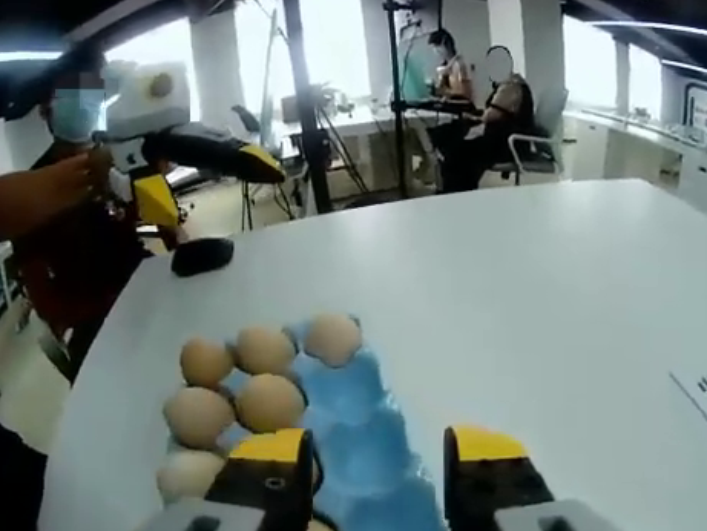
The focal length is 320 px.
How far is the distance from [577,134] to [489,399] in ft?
10.690

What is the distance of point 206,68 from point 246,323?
4437 millimetres

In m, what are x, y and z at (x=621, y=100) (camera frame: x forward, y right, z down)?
(3.462, 4.409, -2.882)

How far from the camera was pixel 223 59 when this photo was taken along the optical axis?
10.921 feet

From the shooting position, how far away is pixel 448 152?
6.262 ft

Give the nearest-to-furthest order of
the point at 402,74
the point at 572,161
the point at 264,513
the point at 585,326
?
1. the point at 264,513
2. the point at 585,326
3. the point at 402,74
4. the point at 572,161

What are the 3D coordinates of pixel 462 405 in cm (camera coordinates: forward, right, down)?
(19.7, 7.4, 9.6)

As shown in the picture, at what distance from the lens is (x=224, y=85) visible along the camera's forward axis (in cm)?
348.7

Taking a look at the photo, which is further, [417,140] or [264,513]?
[417,140]

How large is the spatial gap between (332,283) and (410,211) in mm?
213

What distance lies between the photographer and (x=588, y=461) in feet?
0.442

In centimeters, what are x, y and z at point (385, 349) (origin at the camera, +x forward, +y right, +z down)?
(25.6, 2.6, 6.8)

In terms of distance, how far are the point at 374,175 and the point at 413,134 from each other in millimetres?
779

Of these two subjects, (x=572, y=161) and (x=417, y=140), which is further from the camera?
(x=572, y=161)

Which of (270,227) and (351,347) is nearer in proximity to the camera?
(351,347)

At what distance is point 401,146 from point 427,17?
73.0cm

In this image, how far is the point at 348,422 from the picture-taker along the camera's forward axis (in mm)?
171

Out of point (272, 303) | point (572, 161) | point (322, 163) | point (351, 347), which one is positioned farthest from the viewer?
point (572, 161)

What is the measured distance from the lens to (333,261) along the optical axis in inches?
15.38

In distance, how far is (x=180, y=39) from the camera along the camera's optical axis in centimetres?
308.4

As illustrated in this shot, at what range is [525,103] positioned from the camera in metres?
1.633

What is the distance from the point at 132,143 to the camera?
0.654ft

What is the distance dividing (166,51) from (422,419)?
4952 mm
